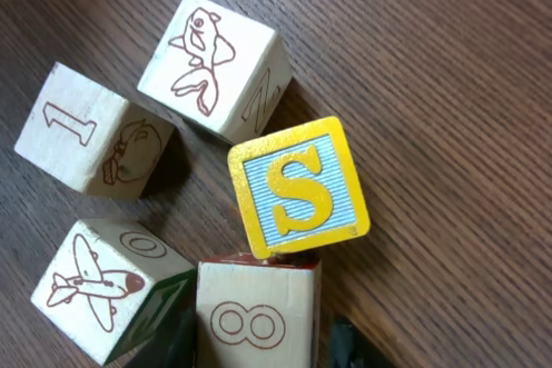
If the column index for the plane cube near (104, 288) were accidentally copied from the fish cube near (210, 65), would it be too large or too small, with columns numbered left to right?
too large

Is pulling the fish cube near (210, 65) to the left in the photo a way to move it away from the plane cube near (104, 288)?
no

